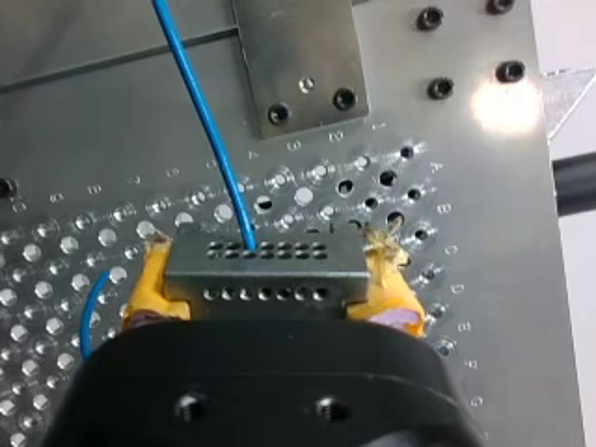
Query: Estimate the camera's range to the grey connector @ column 263, row 256.
Result: 12.1 cm
Query: If you measured from the camera, would the spot at pixel column 183, row 270 or the spot at pixel column 56, row 194 be closer?
Result: the spot at pixel column 183, row 270
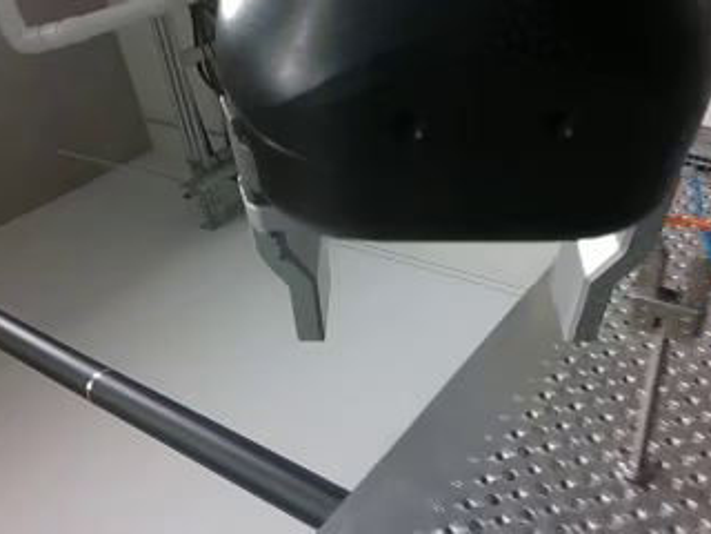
Query: Estimate the camera's range to the spot at pixel column 83, row 265.
Result: 213.2 cm
Query: If you measured from the camera, would the black rod @ column 138, row 406 or the clip post @ column 669, row 310 be closer?
Result: the clip post
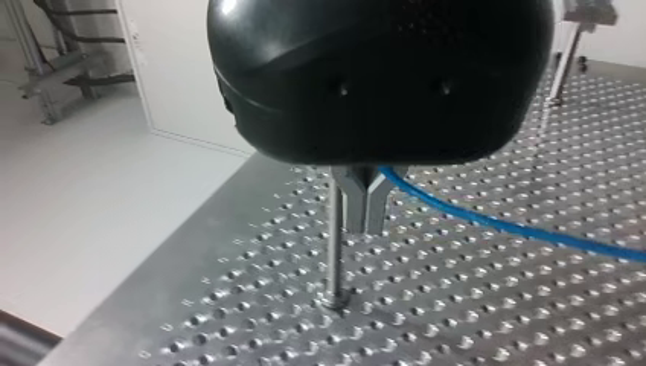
Query: Estimate the camera's range to the thin post @ column 332, row 244.
Result: 26.5 cm
Query: If you measured from the camera, would the spot at pixel column 70, row 54 or the spot at pixel column 72, row 226 be closer?
Result: the spot at pixel column 72, row 226
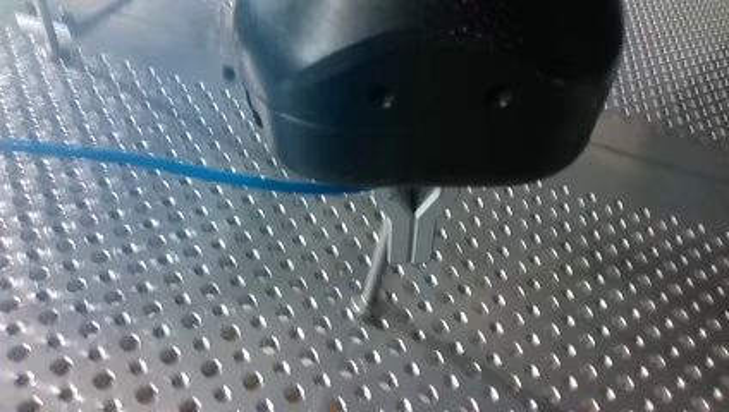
Query: Estimate the camera's range to the thin post @ column 373, row 272.
Result: 25.6 cm
Query: If you measured from the camera, would the spot at pixel column 19, row 325 or the spot at pixel column 446, row 311 be closer?
Result: the spot at pixel column 19, row 325
